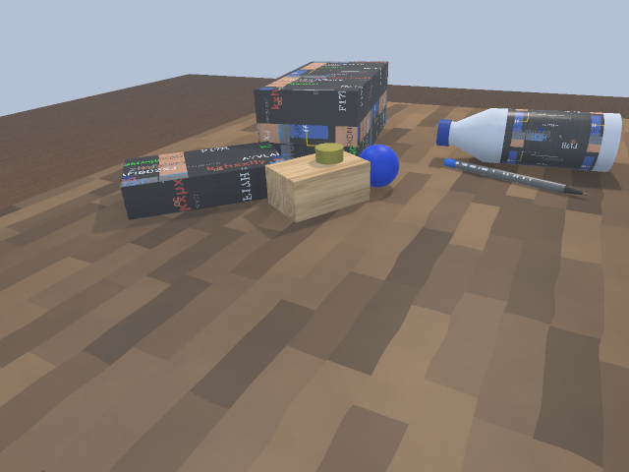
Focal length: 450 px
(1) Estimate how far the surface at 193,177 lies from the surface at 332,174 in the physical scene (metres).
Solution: 0.129
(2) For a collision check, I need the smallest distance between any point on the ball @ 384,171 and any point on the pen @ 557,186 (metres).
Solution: 0.075
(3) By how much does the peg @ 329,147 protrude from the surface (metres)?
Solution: 0.013
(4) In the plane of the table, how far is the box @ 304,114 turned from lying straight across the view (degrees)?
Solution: 74
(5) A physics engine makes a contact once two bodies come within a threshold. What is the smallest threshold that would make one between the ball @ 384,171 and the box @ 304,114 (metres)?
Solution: 0.024
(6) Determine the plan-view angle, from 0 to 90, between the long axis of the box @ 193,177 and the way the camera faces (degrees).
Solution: 73
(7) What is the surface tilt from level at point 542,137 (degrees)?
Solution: 71
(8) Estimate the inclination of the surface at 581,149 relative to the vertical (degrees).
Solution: 1
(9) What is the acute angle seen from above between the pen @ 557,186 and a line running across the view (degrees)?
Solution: 45
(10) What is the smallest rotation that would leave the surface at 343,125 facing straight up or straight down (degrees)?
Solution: 90
